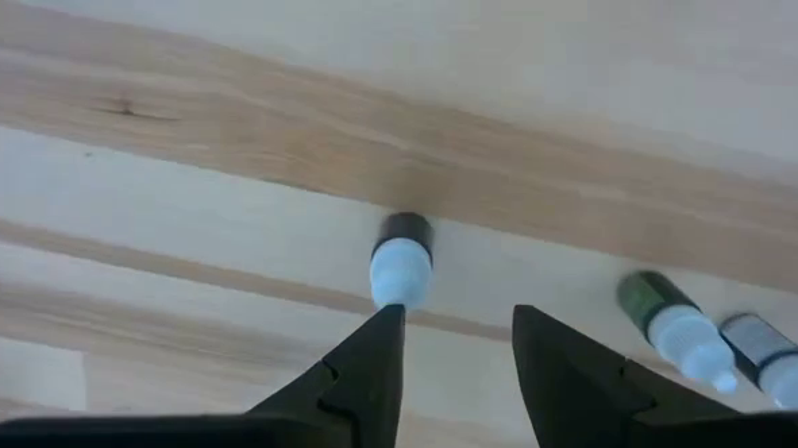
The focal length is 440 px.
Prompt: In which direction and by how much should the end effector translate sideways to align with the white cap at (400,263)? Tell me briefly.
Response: 1.5 cm to the left, approximately.

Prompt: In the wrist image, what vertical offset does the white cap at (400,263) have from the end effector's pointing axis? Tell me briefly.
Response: Just 0.7 cm up.

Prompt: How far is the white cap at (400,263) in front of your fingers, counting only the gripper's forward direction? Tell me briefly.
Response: Still 1.8 cm.

